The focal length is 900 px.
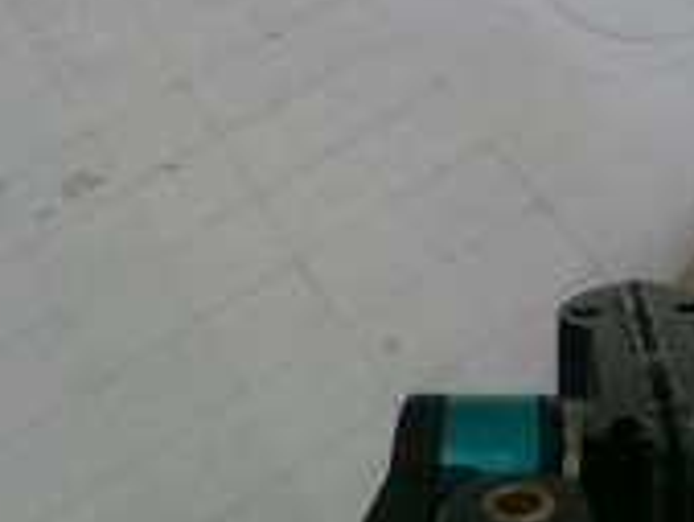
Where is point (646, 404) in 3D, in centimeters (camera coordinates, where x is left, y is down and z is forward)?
(-2.7, 1.3, 7.6)

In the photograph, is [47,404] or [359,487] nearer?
[359,487]

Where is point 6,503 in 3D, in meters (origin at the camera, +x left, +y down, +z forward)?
(0.062, 0.046, 0.181)

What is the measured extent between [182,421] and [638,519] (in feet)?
0.400

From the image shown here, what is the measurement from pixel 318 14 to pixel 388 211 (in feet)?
0.197

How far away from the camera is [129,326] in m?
0.193

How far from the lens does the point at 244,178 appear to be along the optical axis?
20.5 cm

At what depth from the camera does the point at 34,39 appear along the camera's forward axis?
0.241 meters

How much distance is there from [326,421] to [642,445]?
0.106m

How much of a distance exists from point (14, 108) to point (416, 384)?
0.122m

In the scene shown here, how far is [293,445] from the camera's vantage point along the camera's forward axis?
6.74 inches

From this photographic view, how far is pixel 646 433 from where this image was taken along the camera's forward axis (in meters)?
0.072

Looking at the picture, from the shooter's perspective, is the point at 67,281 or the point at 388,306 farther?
the point at 67,281

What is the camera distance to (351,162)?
20.0cm

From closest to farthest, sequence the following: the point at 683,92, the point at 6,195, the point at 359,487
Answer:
the point at 359,487 < the point at 683,92 < the point at 6,195

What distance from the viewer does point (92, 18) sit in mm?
240

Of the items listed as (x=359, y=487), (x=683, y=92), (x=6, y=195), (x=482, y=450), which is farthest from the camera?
(x=6, y=195)

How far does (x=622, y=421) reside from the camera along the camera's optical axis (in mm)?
74

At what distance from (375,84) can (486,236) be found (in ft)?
0.159

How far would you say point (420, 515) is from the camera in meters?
0.076

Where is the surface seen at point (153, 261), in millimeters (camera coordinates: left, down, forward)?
(39, 0, 200)

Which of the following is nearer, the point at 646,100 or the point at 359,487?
the point at 359,487

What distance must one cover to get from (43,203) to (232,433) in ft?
0.242
